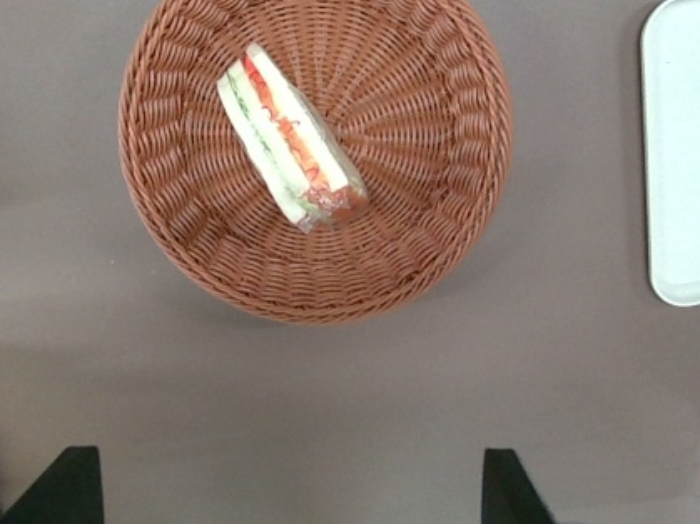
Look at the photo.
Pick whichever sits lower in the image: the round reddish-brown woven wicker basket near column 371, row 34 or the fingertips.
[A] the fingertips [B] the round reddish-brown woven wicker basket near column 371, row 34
A
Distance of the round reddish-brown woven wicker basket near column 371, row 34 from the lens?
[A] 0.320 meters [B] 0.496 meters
B
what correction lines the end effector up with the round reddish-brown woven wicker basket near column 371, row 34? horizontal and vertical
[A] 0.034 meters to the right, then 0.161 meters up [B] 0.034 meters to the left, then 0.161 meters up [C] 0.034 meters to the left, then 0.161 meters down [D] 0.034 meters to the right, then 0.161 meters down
A
